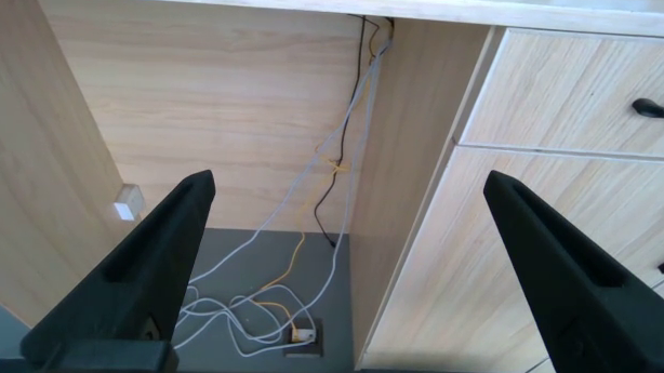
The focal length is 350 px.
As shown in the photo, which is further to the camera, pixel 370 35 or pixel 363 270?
pixel 363 270

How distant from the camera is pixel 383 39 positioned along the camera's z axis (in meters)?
0.808

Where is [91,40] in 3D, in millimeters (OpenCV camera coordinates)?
(-544, -329, 845)

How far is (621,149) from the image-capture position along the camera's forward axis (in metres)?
0.425

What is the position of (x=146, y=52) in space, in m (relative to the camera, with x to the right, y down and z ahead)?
(-0.428, -0.308, 0.862)

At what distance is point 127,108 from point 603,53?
0.997 meters

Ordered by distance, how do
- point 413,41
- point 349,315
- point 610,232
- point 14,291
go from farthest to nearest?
1. point 349,315
2. point 14,291
3. point 413,41
4. point 610,232

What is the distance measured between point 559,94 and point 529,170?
0.101 m

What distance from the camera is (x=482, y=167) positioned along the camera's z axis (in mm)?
443

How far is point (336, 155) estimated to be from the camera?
106.2 centimetres

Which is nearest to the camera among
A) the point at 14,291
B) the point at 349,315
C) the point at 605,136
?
the point at 605,136

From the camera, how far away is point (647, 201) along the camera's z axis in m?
0.484

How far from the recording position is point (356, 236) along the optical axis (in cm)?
110.2

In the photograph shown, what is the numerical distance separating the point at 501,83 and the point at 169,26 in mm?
735

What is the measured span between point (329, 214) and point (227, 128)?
432 mm

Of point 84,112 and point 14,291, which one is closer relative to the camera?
point 14,291

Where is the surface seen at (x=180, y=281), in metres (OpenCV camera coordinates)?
(-0.044, 0.028, 0.106)

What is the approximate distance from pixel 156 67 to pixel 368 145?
55.1 cm

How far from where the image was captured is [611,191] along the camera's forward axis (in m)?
0.471

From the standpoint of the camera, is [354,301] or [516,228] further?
[354,301]

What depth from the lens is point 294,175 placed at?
1118mm

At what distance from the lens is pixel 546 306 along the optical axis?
0.099m

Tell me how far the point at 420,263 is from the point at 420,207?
122 mm
